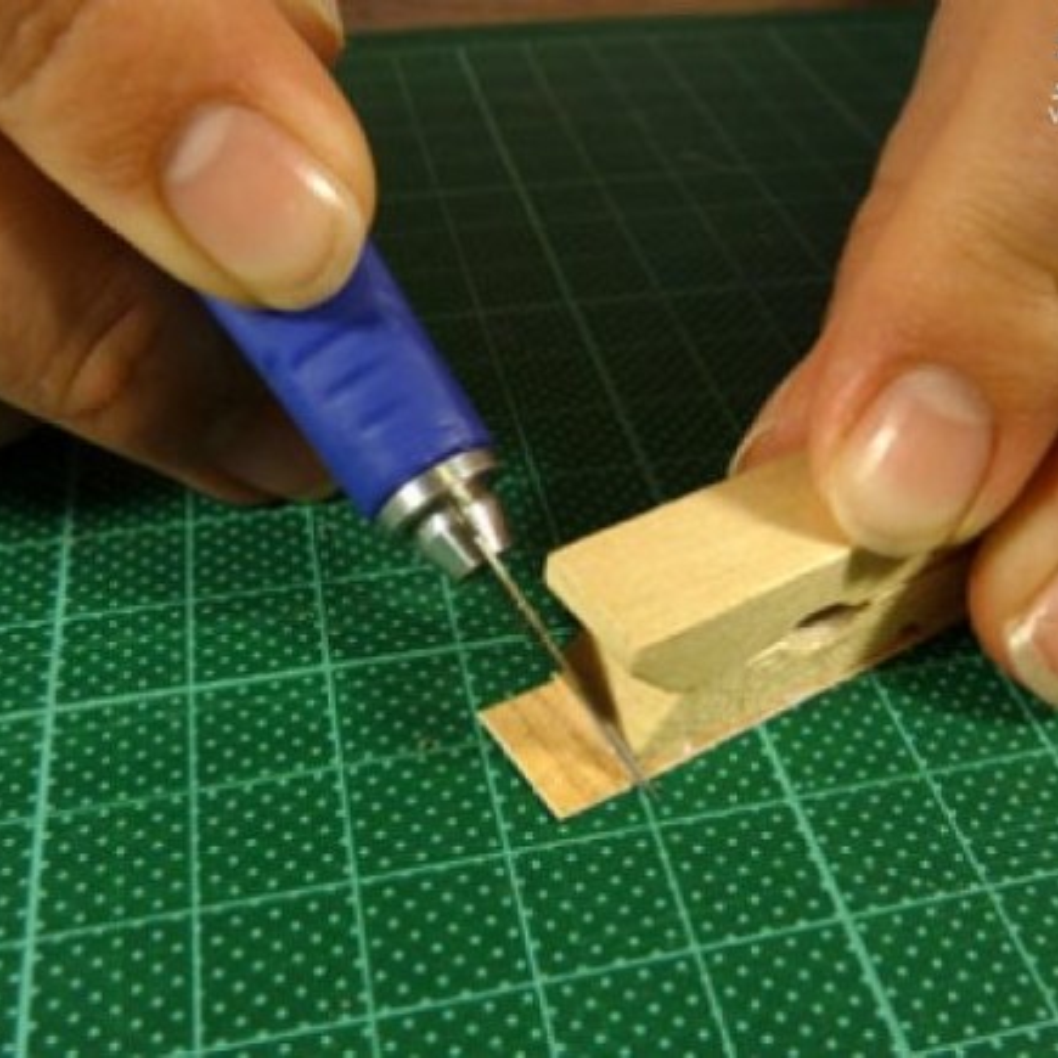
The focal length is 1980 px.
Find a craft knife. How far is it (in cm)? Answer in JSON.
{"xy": [400, 434], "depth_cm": 12.4}
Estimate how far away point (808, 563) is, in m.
0.13
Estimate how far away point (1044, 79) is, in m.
0.12
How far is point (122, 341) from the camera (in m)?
0.14
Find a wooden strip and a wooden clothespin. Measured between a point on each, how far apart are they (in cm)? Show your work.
Wooden strip: pixel (716, 704), depth ≈ 13.2 cm
Wooden clothespin: pixel (711, 628), depth ≈ 12.2 cm
Offset across the image ≈ 0.6 cm
Depth offset = 13.2 - 12.2 = 1.0 cm
Total distance = √(offset across the image² + depth offset²) = √(0.6² + 1.0²) = 1.2 cm
